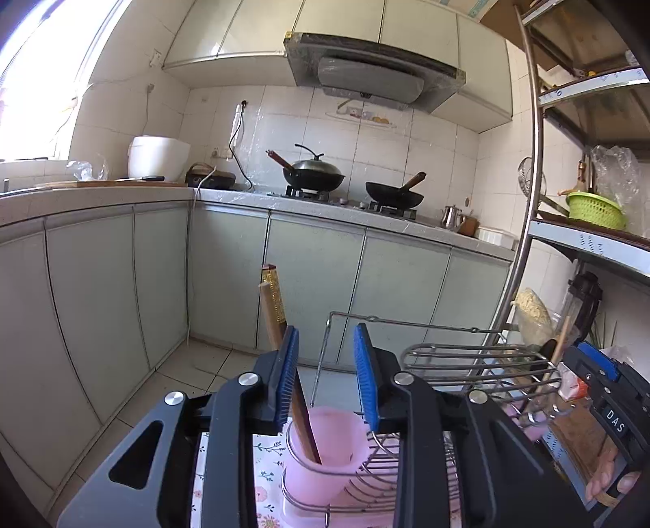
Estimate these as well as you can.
Question: how far past pixel x=421, y=285 is pixel x=301, y=133, depth-wise
Reply in plain English.
Answer: 0.34 m farther.

Question: Measure how far pixel x=421, y=285 and pixel x=365, y=165 are from each other. Reply in plain English.
Answer: Around 0.82 m.

Question: Estimate how far from the lens pixel x=365, y=165 is. Reply in plain English.
Answer: Somewhere near 1.41 m.

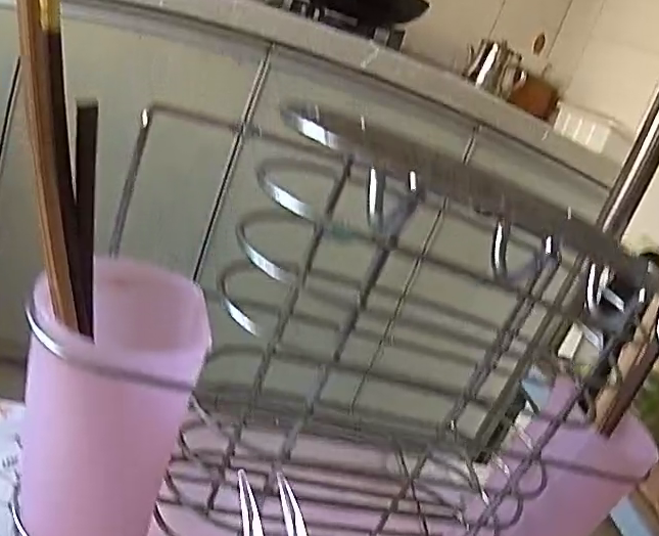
Question: Measure how far pixel x=13, y=203 and pixel x=618, y=216 are from each other. Reply in plain English.
Answer: Around 0.92 m.

Question: Estimate how far from the lens pixel x=618, y=216 is. Reply in plain English.
Answer: Somewhere near 0.70 m.

